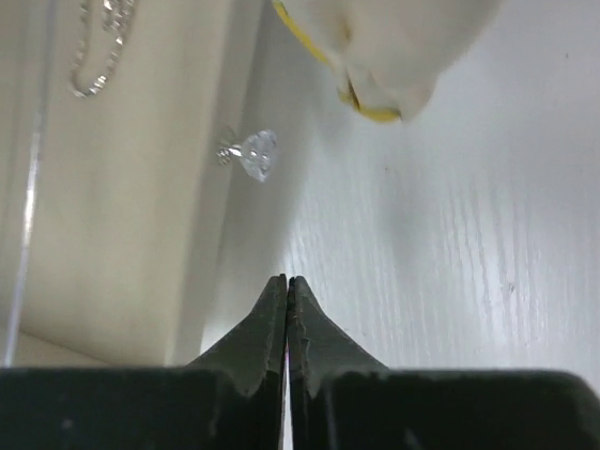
In this image, the depth of the surface at (77, 424) is roughly 3 cm.
From the viewpoint of this photo, the surface at (149, 247) is 21 cm away.
The camera depth at the surface at (493, 303) is 20 cm.
Relative to the camera, the surface at (588, 65) sits at a depth of 18 cm.
The range from the camera to the surface at (173, 0) is 19 cm.
In camera coordinates, the surface at (461, 215) has a depth of 20 cm.
